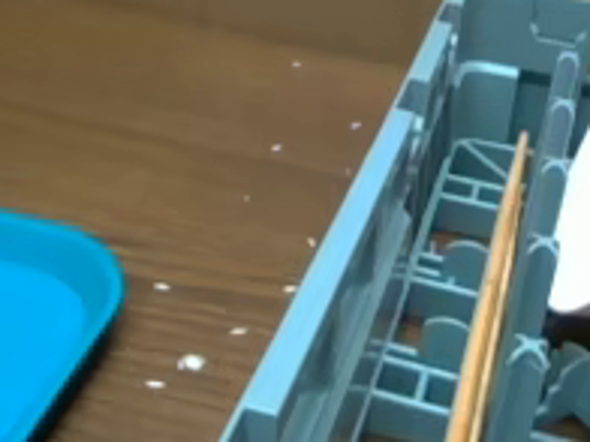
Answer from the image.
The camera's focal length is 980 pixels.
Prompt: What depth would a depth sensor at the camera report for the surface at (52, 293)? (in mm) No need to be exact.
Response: 415

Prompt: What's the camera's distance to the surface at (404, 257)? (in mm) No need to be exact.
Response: 408

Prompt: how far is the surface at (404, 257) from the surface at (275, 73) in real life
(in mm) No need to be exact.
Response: 247

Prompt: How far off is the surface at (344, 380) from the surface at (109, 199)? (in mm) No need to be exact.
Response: 215

